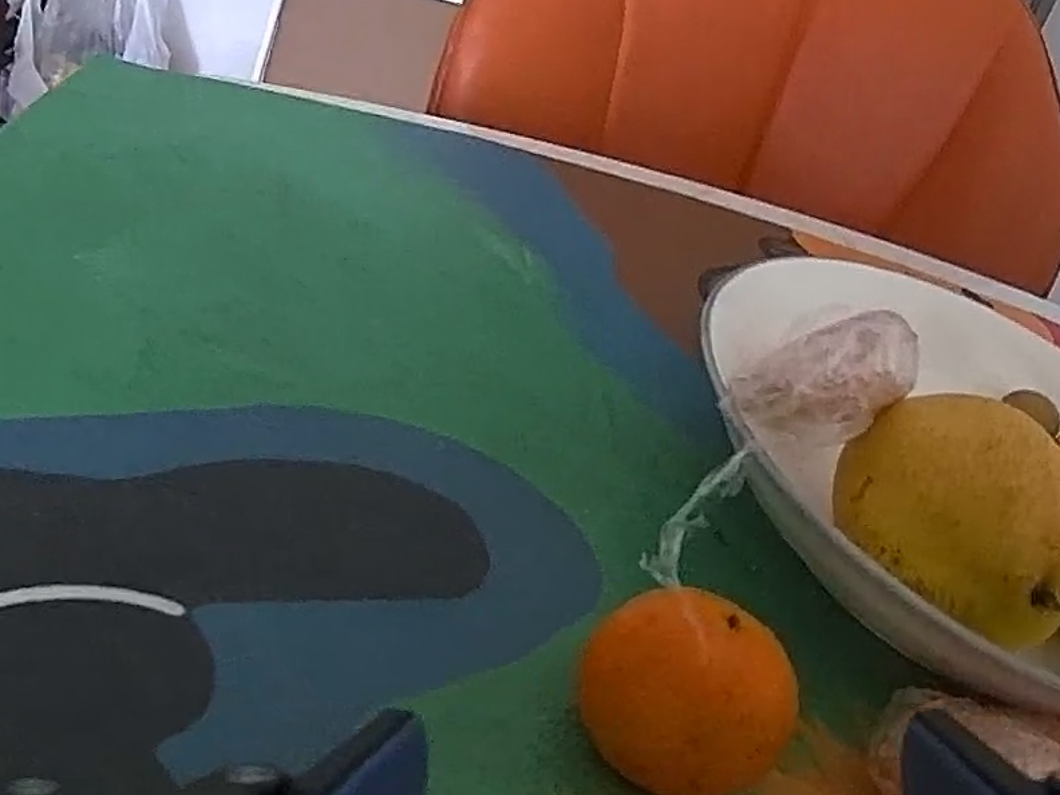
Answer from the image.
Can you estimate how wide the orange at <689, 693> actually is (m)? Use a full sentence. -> Side to side, the width of the orange at <689, 693> is about 0.043 metres.
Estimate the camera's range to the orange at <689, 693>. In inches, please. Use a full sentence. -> Looking through the camera, the orange at <689, 693> is about 6.9 inches away.
